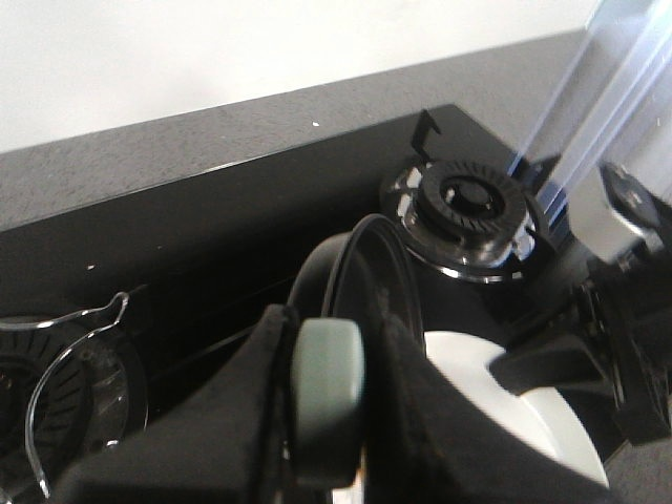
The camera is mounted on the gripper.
### Depth estimate for the spot at pixel <370, 164>, please. Measure in cm. Number only.
58.9

### Tell which is farther away: the spot at pixel <209, 247> or the spot at pixel <128, 386>.
spot at pixel <209, 247>

### Check whether the spot at pixel <213, 77> lies at a greater depth than the spot at pixel <83, 51>.
yes

### how about the spot at pixel <548, 475>, is it farther than 4cm from the camera
yes

### Estimate the distance from the camera to the spot at pixel <219, 184>. Measure in cm. Number only.
52.1

### If you measured straight from the spot at pixel <219, 184> to the spot at pixel <213, 77> with a ruler, what would you get, in cm? Number only.
14.1

